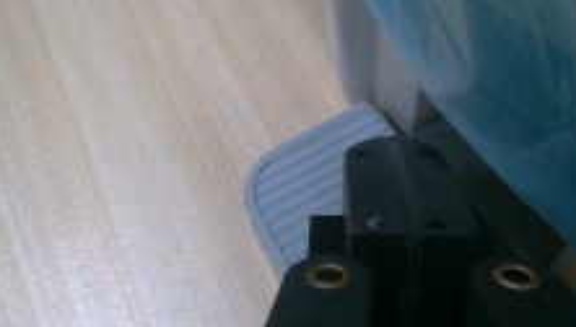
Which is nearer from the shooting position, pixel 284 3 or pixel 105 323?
pixel 105 323

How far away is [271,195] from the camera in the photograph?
0.117 metres

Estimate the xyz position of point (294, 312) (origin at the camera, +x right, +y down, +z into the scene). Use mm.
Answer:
(1, 16, 62)

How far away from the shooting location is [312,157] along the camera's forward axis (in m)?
0.121

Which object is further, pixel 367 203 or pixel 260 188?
pixel 260 188

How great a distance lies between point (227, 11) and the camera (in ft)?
0.542

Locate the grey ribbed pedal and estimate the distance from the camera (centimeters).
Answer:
(302, 180), 11.9 centimeters

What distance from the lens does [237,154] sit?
0.449ft

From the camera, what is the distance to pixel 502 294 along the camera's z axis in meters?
0.062

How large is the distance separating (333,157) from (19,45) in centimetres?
10.4

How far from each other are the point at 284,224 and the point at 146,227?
0.039 metres

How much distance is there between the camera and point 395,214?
0.076 meters

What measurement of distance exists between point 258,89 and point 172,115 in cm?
2.3

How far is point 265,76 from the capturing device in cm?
15.0

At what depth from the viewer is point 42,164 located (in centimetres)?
14.0

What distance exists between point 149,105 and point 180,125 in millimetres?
11

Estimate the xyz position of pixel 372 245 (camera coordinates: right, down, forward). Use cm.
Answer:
(1.1, 1.1, 7.3)

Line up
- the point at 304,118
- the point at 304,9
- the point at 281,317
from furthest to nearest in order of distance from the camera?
the point at 304,9 → the point at 304,118 → the point at 281,317

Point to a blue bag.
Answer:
[507,53]
